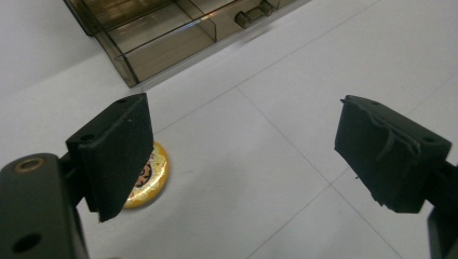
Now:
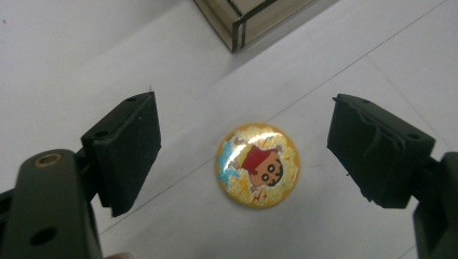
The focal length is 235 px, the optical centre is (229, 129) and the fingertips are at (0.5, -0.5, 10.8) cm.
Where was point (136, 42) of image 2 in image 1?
[54, 81]
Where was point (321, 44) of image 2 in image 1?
[201, 80]
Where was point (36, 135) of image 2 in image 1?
out of view
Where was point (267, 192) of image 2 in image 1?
[135, 193]
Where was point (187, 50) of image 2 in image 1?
[94, 86]
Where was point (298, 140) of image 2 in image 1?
[173, 151]
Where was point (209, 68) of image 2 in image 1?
[109, 99]
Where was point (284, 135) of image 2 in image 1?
[160, 146]
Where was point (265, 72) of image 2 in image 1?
[154, 100]
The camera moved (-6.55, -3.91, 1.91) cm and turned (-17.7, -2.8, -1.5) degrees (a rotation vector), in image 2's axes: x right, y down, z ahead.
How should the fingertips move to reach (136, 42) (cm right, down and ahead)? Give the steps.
Match in image 1: (54, 81)
Lens distortion: small
Corrected for the turn = (54, 81) rotated by (17.7, 2.8, 1.5) degrees = (54, -4)
Parallax in x = 54 - 136 = -82 px
Pixels from centre = 54 - 229 = -175 px
Depth = (focal length * move right - pixels from centre * move ahead) / parallax = (235 * (-6.55) - (-175) * 1.91) / (-82) = (-1539.25 - (-334.25)) / (-82) = -1205 / (-82) = 14.7 cm
Right of the camera = (x - centre x) * depth / focal length = (136 - 229) * 14.7 / 235 = -5.8 cm
Down from the camera = (y - centre y) * depth / focal length = (42 - 129) * 14.7 / 235 = -5.4 cm
Offset = (right, down, depth) - fingertips = (-5.8, -5.4, 14.7) - (0.5, -0.5, 10.8) = (-6.3, -4.9, 3.9) cm
Would the fingertips close on that exact spot? no
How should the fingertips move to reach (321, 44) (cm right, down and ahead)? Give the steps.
Match in image 1: (201, 80)
Lens distortion: small
Corrected for the turn = (201, 80) rotated by (17.7, 2.8, 1.5) degrees = (212, -4)
Parallax in x = 212 - 321 = -109 px
Pixels from centre = 212 - 229 = -17 px
Depth = (focal length * move right - pixels from centre * move ahead) / parallax = (235 * (-6.55) - (-17) * 1.91) / (-109) = (-1539.25 - (-32.47)) / (-109) = -1506.78 / (-109) = 13.8 cm
Right of the camera = (x - centre x) * depth / focal length = (321 - 229) * 13.8 / 235 = 5.4 cm
Down from the camera = (y - centre y) * depth / focal length = (44 - 129) * 13.8 / 235 = -5.0 cm
Offset = (right, down, depth) - fingertips = (5.4, -5.0, 13.8) - (0.5, -0.5, 10.8) = (4.9, -4.5, 3.0) cm
Would the fingertips close on that exact spot? no
